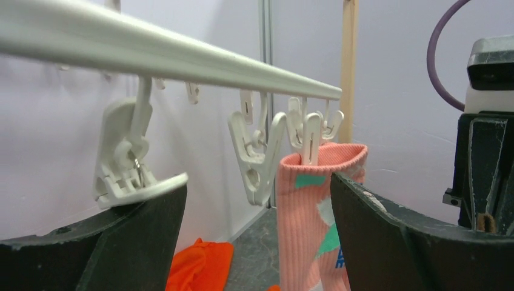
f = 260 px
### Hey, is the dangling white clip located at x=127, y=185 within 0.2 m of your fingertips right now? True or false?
true

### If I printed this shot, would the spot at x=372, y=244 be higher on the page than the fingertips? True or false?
false

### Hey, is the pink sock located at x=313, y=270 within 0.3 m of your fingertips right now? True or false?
true

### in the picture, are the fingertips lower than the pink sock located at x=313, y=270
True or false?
false

